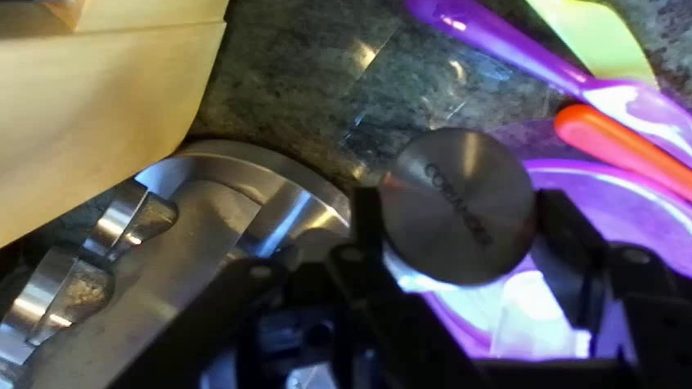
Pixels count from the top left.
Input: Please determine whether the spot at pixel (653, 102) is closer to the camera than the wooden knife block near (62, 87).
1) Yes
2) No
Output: 2
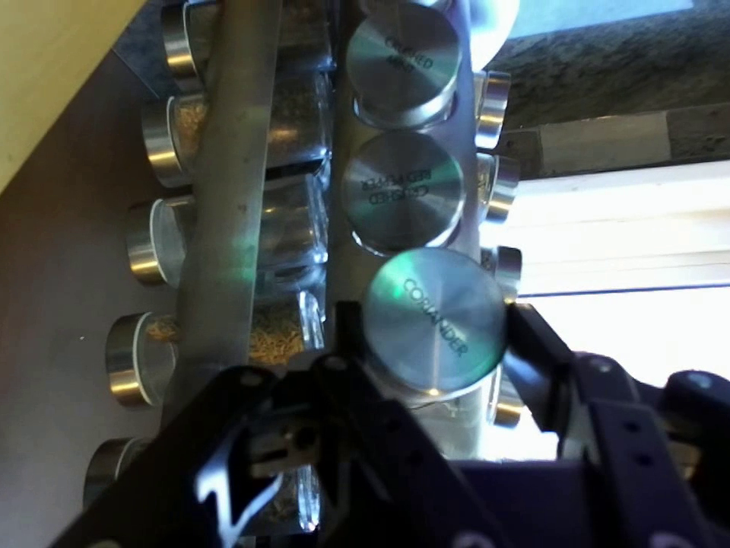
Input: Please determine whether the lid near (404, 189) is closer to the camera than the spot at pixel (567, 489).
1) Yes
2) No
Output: 2
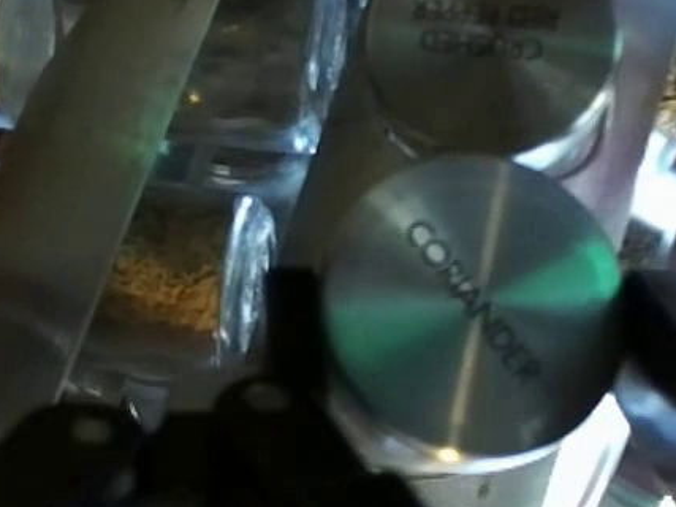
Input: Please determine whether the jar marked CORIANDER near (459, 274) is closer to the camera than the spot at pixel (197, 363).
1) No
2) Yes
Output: 2
